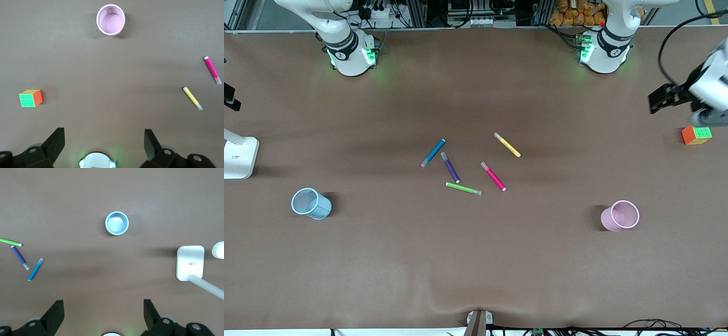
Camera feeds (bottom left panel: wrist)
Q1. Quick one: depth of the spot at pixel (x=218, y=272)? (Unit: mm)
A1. approx. 643 mm

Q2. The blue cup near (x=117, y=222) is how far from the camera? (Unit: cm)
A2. approx. 60 cm

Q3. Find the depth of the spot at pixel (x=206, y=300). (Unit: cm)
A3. approx. 67 cm

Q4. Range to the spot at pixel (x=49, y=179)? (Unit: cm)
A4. approx. 59 cm

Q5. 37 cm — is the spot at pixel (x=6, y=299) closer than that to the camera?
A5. no

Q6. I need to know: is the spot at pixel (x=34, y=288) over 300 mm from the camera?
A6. yes

